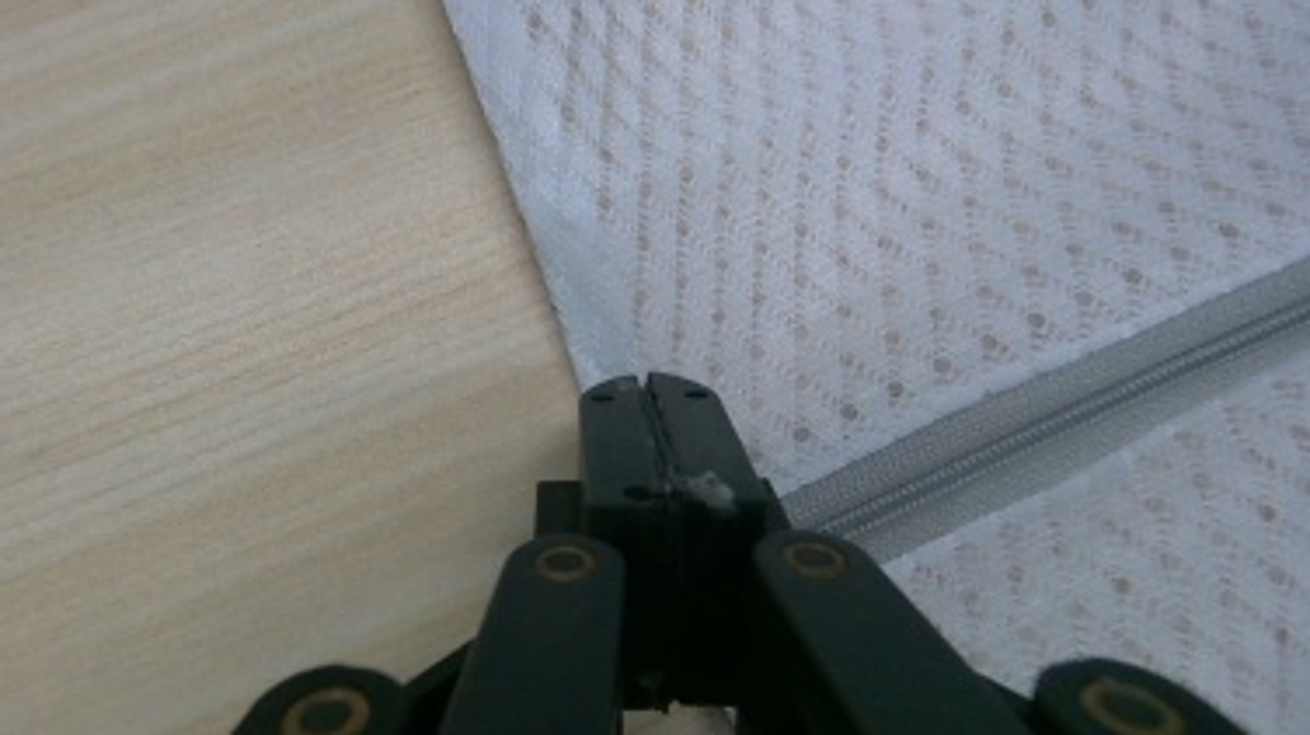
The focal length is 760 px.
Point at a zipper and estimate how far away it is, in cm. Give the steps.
Pixel: (1067, 409)
Edge pixels: (1048, 370), (1091, 462)
Apparent size = sqrt((1091 - 1048)**2 + (462 - 370)**2) = 102 px
Actual size ~ 1.7 cm
Depth = focal length * actual size / apparent size = 760 * 1.7 / 102 = 12.7 cm
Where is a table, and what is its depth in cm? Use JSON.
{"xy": [162, 318], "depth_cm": 11.2}
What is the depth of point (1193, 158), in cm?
13.7
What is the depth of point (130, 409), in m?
0.109
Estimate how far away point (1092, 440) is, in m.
0.127
